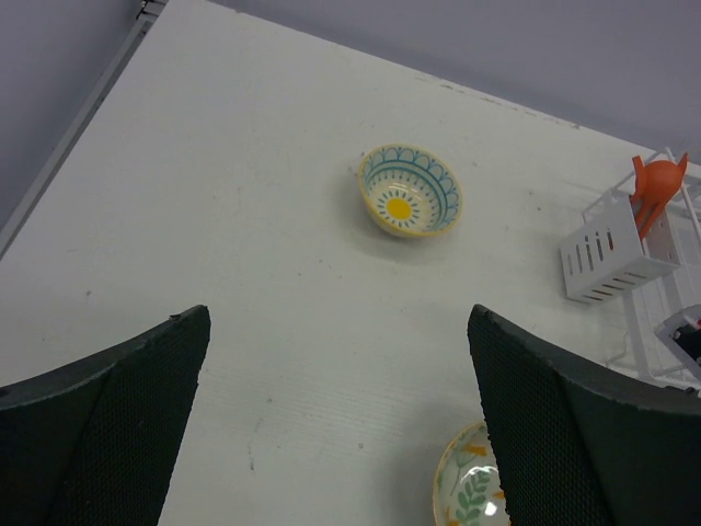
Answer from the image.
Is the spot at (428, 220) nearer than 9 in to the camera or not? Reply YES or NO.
NO

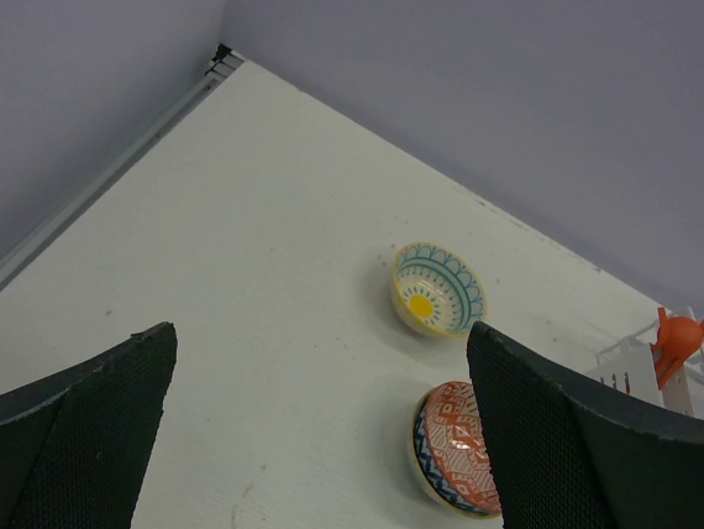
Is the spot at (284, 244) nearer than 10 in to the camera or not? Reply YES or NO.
NO

